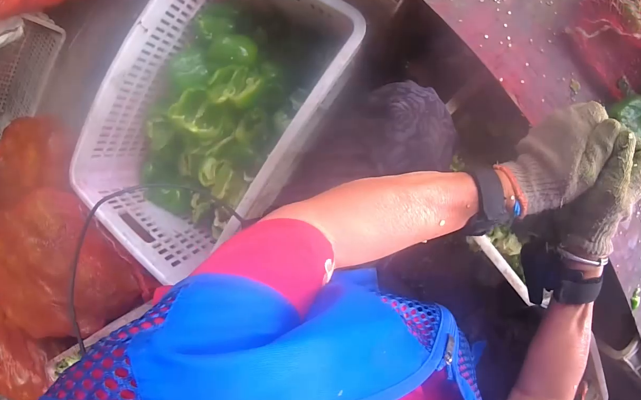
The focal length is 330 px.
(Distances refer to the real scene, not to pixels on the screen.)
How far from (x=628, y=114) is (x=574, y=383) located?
30.5cm

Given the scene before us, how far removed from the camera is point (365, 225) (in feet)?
0.790

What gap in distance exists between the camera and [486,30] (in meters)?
0.300

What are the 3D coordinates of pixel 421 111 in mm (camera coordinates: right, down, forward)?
(84, -74, 255)

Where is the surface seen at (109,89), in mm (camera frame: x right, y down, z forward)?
(-372, -183, 455)

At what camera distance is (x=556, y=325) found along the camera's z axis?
24.2 cm

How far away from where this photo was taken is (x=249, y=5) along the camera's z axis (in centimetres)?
55.9

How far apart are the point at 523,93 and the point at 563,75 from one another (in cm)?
6.9

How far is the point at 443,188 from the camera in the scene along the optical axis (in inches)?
9.58

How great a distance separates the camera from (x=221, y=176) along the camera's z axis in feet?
1.973

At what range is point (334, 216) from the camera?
0.236 metres

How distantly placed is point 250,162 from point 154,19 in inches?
12.38

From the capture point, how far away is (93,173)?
51.1 cm

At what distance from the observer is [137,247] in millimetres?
485

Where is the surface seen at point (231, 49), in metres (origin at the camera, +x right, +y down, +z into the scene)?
(-0.154, -0.251, 0.493)

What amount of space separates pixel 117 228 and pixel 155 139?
20.5 centimetres

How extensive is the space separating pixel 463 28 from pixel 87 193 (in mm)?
645
